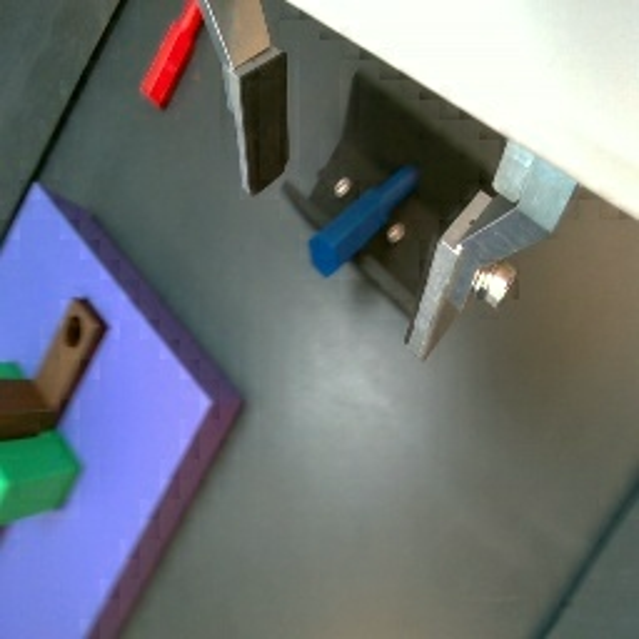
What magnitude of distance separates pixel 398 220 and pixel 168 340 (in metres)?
0.186

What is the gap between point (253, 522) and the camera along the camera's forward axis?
0.310m

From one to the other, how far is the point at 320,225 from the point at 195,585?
240mm

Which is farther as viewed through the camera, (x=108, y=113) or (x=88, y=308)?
(x=108, y=113)

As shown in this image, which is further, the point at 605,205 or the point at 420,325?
the point at 605,205

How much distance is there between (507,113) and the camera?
68mm

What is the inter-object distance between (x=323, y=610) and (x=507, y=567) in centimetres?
13.1

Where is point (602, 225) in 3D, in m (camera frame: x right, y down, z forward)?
(0.195, -0.049, 0.260)

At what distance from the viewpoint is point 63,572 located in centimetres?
29.3

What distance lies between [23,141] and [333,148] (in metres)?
0.324

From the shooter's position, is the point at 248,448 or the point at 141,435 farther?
the point at 248,448

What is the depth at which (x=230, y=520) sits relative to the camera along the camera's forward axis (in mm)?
315

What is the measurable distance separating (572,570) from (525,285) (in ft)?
0.461

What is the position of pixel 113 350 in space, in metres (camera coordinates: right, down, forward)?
(-0.152, 0.016, 0.299)

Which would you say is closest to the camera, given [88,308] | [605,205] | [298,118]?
[605,205]

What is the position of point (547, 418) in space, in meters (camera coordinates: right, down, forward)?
(0.157, 0.048, 0.258)

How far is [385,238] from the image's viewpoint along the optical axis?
0.294 m

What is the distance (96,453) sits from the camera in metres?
0.295

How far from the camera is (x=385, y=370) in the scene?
0.292 metres

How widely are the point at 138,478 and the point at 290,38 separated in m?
0.299

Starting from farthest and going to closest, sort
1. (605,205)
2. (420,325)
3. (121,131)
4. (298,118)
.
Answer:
(121,131) → (298,118) → (605,205) → (420,325)

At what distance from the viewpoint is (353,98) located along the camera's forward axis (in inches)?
11.40

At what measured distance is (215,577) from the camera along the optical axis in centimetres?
31.4
